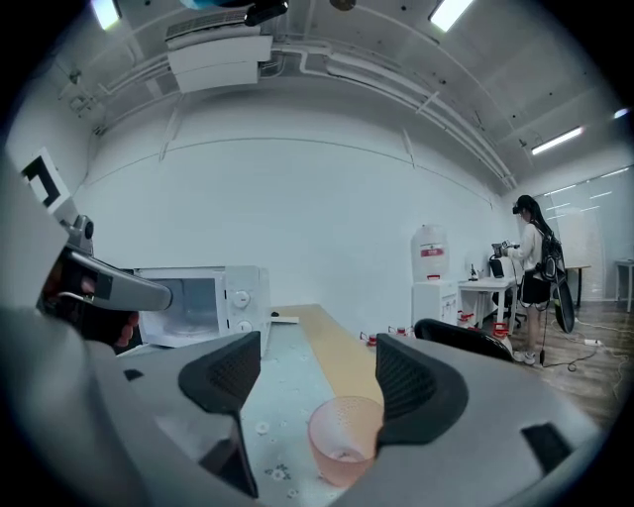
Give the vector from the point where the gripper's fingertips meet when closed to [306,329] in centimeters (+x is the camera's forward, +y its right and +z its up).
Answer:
(45.8, -3.5, -23.2)

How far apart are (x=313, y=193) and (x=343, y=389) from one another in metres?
1.113

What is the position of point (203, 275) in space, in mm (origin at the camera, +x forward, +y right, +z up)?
(338, -300, -47)

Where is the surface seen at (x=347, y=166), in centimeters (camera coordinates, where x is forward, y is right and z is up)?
(115.1, 25.8, 78.3)

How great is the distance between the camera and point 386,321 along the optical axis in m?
1.099

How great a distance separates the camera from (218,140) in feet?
3.056

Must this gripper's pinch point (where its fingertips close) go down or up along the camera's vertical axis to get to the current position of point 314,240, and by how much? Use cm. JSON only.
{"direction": "up", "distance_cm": 17.8}

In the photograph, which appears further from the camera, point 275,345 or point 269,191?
point 269,191

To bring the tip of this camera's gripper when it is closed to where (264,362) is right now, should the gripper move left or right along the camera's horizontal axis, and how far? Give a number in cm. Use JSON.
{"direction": "left", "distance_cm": 12.7}

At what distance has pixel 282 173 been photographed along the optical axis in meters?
1.027

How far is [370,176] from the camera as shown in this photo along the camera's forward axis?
1194 millimetres

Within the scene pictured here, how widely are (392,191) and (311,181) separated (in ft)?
2.497

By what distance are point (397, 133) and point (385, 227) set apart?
4.433 feet

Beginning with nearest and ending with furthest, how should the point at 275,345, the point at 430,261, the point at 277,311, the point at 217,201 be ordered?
the point at 275,345
the point at 277,311
the point at 217,201
the point at 430,261

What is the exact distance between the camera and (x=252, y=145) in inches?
39.11

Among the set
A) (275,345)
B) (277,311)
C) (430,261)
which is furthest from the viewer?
(430,261)

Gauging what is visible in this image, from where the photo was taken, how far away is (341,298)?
1035 mm

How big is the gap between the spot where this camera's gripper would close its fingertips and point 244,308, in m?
0.284

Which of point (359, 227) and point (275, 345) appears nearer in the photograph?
point (275, 345)

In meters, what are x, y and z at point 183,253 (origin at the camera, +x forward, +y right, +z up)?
(0.830, -0.920, 0.036)

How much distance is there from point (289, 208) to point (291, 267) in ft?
1.371

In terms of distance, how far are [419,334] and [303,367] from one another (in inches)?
20.77

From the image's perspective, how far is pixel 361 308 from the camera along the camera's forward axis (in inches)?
41.73

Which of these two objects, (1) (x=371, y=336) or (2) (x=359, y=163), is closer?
(1) (x=371, y=336)

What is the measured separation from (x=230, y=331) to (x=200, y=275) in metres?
0.165

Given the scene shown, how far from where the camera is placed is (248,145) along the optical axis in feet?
3.235

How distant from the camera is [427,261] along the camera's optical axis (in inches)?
41.97
